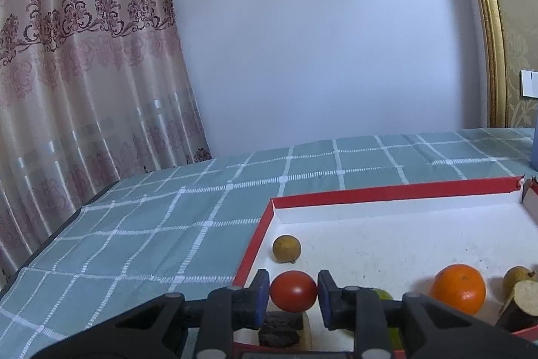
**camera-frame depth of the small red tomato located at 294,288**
Approx. 140mm

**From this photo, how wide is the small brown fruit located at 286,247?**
Approx. 27mm

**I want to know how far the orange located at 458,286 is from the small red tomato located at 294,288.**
Approx. 115mm

